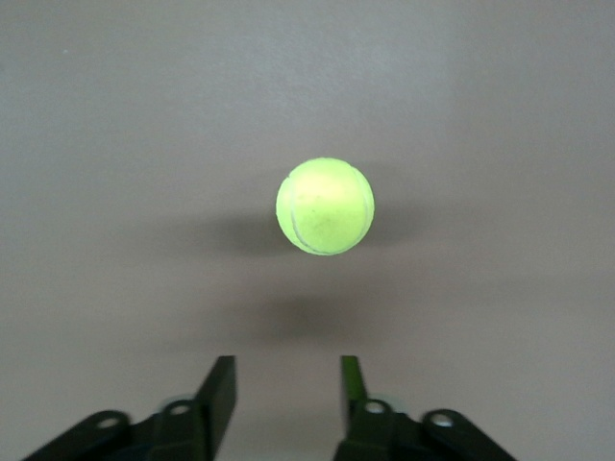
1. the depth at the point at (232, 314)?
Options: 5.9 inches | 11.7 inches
11.7 inches
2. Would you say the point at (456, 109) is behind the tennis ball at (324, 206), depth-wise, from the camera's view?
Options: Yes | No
Yes
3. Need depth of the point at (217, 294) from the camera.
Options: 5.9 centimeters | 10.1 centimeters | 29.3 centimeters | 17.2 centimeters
29.3 centimeters
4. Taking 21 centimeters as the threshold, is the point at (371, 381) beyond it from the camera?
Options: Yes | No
Yes
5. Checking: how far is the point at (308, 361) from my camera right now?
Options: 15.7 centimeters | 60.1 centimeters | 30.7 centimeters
30.7 centimeters
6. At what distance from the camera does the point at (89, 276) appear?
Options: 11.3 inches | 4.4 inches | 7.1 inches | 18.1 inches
11.3 inches
